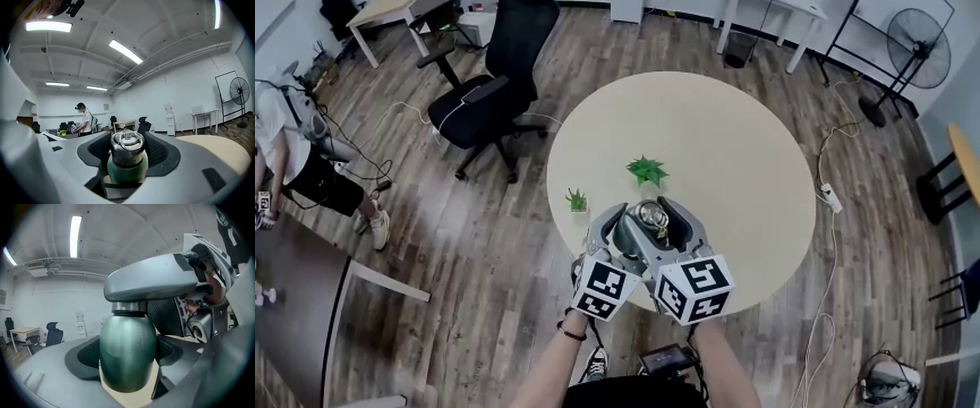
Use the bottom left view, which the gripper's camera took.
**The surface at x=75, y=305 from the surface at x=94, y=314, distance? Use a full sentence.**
A string stretched from the surface at x=75, y=305 to the surface at x=94, y=314 would measure 0.88 m.

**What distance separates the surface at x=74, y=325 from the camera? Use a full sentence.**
From where the picture was taken, the surface at x=74, y=325 is about 1.80 m away.

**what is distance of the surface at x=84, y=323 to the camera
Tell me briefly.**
The camera depth at the surface at x=84, y=323 is 2.06 m.

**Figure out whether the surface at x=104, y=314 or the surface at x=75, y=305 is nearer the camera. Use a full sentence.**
Measured from the camera, the closer of the surface at x=75, y=305 and the surface at x=104, y=314 is the surface at x=75, y=305.

